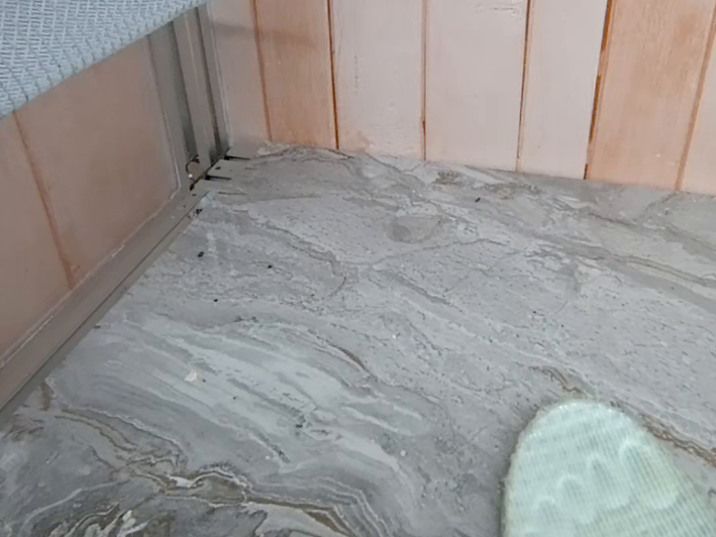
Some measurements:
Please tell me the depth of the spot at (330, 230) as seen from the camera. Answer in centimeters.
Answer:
40.2
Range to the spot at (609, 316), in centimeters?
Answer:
32.4
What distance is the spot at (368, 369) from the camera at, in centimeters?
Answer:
30.9
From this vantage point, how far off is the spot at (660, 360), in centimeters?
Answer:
29.8
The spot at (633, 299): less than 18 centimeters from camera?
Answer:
No.
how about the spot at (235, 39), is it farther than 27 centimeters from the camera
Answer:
Yes.
